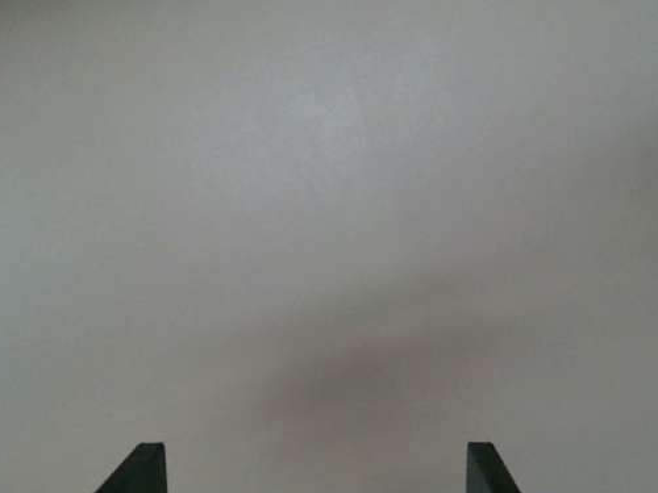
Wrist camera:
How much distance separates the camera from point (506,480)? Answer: 4.8 in
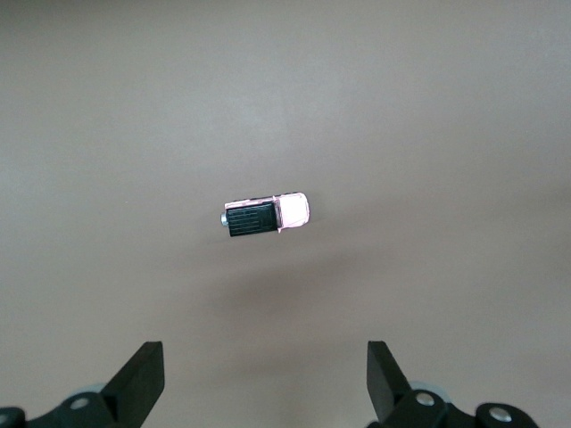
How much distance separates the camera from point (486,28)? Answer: 20.4 in
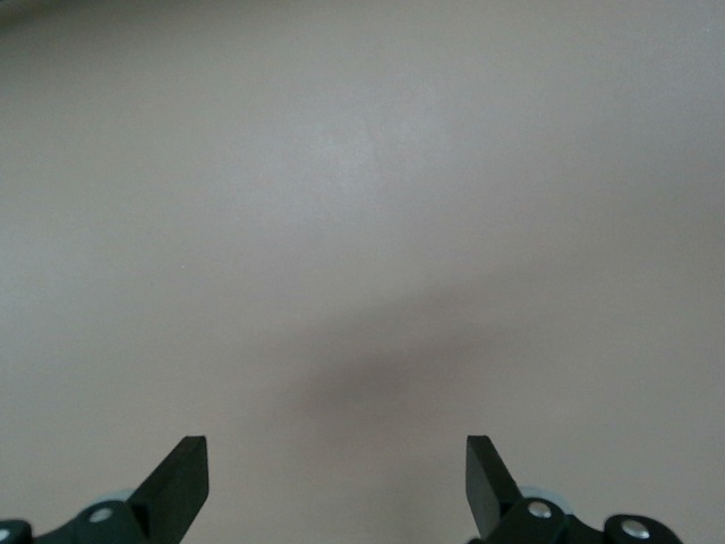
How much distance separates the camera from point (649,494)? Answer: 22.9 in
